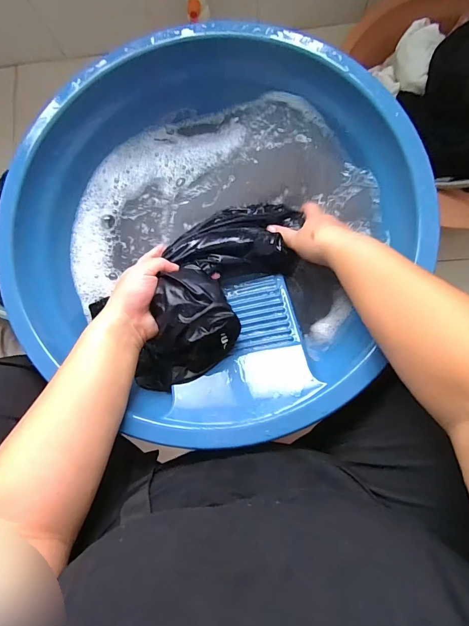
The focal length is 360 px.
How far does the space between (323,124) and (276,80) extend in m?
0.096

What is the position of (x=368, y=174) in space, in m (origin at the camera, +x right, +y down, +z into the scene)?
(0.166, -0.171, 0.449)

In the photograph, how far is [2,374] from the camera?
412mm

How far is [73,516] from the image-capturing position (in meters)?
0.296

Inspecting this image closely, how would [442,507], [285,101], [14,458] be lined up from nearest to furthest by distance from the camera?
[442,507] → [14,458] → [285,101]

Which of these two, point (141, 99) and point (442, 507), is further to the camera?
point (141, 99)

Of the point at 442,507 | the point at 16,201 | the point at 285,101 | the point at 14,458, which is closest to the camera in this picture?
the point at 442,507

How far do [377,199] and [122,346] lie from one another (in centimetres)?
34.5

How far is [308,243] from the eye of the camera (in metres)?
0.417

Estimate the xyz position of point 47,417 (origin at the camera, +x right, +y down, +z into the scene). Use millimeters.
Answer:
(-166, 93, 314)

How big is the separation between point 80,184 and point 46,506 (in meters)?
0.402

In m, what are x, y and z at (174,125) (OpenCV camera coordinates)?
(-0.088, -0.274, 0.525)

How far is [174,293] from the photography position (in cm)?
37.2

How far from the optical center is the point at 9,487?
281 millimetres

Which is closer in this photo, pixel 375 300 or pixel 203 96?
pixel 375 300

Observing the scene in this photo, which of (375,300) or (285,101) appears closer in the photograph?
(375,300)

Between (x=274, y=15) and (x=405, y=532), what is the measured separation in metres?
1.030

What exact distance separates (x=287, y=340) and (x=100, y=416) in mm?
212

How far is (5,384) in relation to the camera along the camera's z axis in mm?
415

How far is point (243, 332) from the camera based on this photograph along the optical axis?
1.379ft

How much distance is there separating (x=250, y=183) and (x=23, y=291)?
32.1cm

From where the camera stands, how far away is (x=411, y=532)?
0.692ft

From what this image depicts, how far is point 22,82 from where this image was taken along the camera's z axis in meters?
0.910
